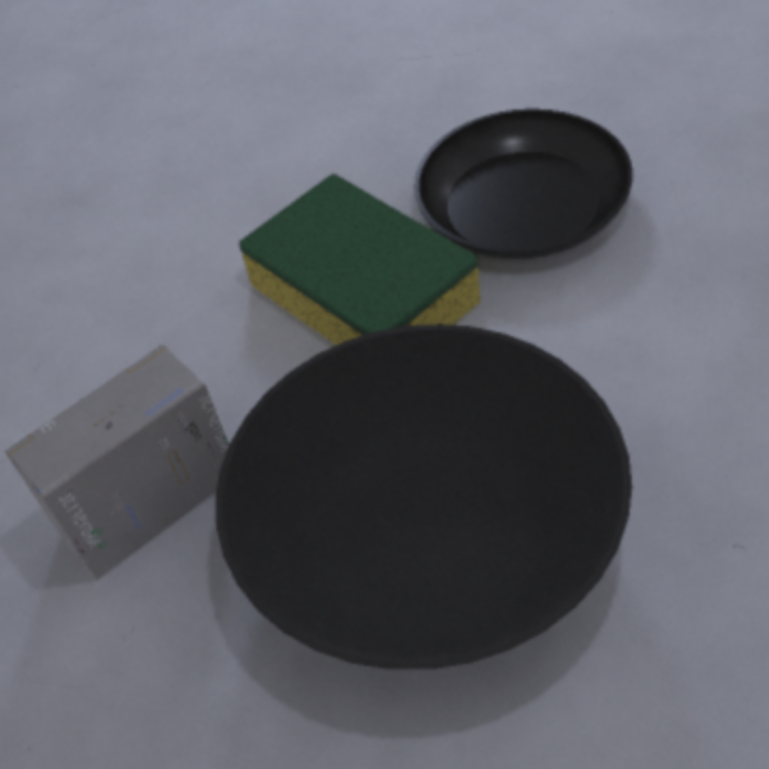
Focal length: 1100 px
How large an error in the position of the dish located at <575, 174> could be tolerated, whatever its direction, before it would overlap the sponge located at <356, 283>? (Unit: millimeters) 9 mm
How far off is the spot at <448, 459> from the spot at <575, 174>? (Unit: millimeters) 185 mm
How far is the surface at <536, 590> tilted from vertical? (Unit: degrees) 49 deg
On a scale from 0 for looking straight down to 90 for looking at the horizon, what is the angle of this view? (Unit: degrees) 40 deg
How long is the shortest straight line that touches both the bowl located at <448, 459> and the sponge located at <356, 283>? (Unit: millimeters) 12 mm
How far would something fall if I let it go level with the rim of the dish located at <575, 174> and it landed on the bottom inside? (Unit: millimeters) 15 mm
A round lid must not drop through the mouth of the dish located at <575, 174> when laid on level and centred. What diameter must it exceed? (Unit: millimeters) 101 mm
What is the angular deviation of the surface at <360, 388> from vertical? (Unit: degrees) 37 deg
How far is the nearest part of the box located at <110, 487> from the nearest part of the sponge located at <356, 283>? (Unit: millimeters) 74 mm
